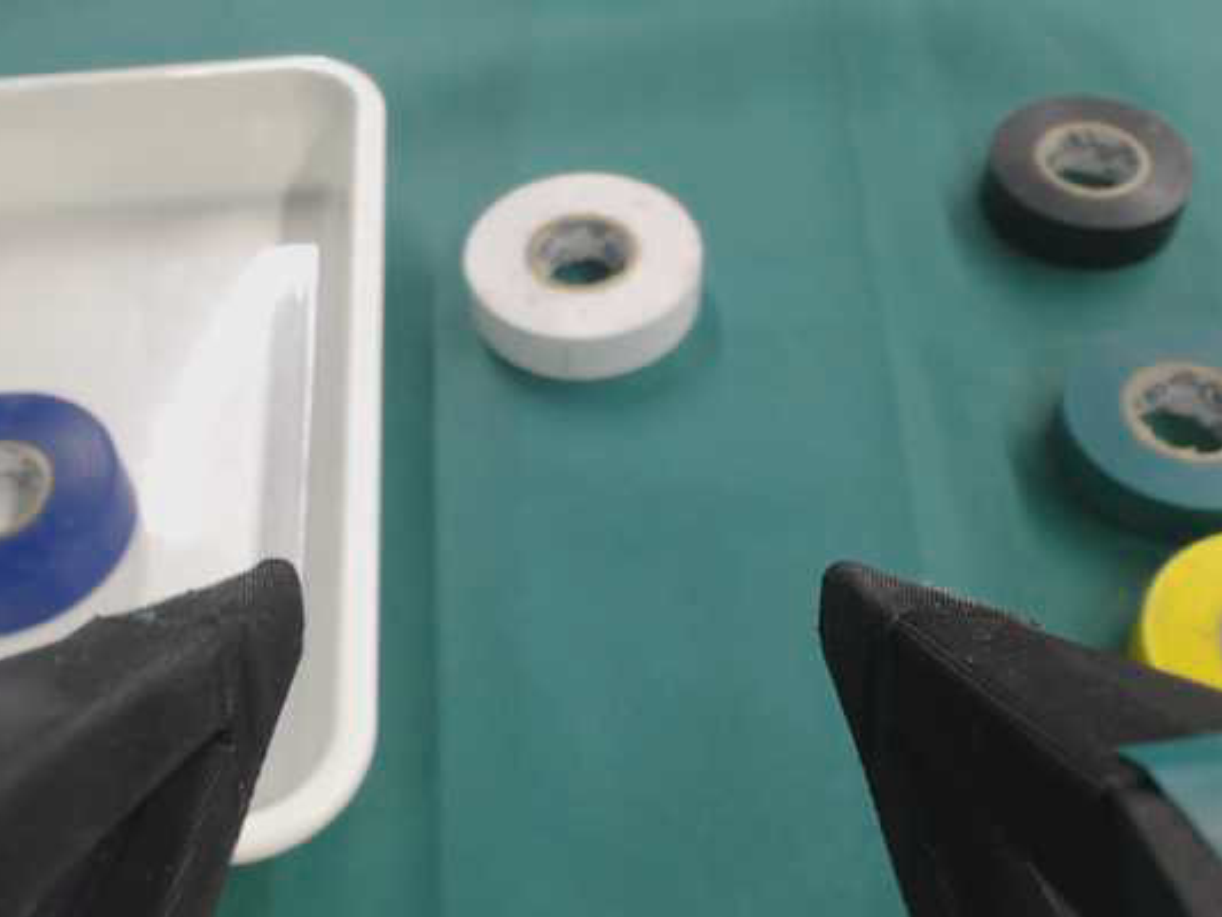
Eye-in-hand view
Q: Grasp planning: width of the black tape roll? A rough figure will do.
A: Approximately 0.07 m
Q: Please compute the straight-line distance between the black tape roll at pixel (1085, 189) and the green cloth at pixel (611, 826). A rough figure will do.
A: Approximately 0.27 m
